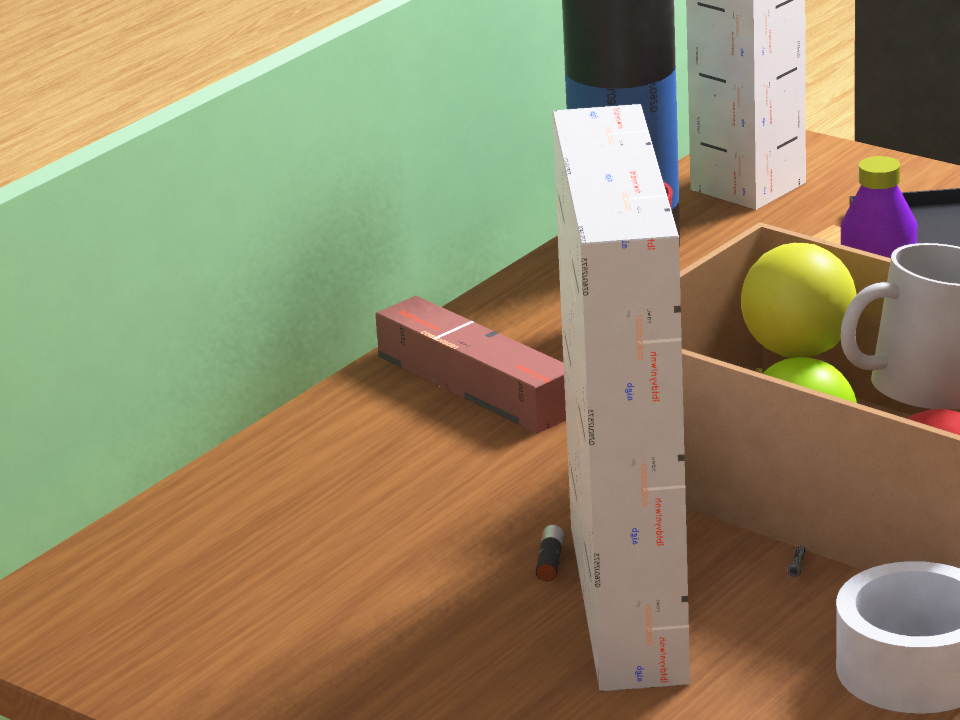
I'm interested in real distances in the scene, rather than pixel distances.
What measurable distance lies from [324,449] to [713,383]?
319 mm

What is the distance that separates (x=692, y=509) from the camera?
6.717ft

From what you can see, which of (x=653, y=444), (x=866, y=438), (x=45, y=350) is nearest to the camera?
(x=653, y=444)

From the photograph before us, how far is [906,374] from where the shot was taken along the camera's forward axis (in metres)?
1.989

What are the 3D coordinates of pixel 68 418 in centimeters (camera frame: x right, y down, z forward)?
(-29.5, 4.2, 213.4)

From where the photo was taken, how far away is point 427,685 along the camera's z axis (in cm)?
187.3

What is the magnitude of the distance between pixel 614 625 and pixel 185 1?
12.495 ft

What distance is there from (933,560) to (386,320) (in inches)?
20.28

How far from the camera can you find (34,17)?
5.466 meters

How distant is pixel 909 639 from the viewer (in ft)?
5.914

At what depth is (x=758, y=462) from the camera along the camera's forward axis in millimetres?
1990

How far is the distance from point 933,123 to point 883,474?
0.925 m

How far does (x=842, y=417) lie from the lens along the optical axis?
1926mm

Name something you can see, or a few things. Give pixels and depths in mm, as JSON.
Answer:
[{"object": "box", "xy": [473, 362], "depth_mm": 2185}]

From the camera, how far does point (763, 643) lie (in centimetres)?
189.5

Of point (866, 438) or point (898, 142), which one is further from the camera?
point (898, 142)

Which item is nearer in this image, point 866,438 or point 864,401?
point 866,438

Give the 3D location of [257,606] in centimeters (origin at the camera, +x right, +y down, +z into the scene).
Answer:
(-14.7, 16.3, 196.7)
